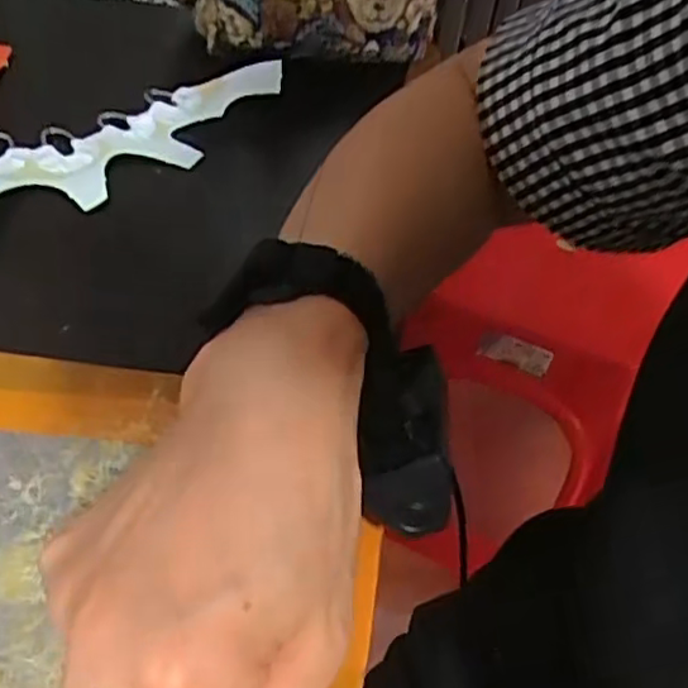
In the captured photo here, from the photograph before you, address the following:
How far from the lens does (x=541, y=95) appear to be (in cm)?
29.8

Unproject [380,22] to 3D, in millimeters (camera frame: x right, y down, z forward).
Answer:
(19, -185, 466)

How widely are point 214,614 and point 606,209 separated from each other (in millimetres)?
228

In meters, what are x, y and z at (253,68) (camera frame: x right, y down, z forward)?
(-0.053, -0.152, 0.441)

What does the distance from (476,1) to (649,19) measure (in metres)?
0.69

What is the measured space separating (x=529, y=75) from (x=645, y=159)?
5.6cm

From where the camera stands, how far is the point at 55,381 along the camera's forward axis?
316 millimetres

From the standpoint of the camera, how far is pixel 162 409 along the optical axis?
0.31 meters

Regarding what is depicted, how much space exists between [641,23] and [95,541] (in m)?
0.24

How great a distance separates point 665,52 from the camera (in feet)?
0.85

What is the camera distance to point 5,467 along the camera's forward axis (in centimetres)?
28.2

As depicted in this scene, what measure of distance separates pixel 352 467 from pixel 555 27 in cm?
19.2

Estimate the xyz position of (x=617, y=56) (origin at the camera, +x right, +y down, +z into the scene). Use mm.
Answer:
(91, -95, 273)

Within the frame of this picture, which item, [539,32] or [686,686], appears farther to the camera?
[539,32]

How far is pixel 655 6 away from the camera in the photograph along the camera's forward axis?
0.26m

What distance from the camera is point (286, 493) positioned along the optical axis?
0.614 ft

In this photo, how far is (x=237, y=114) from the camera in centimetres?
43.5

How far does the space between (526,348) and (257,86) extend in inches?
15.65

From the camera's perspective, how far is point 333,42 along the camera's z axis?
0.47m
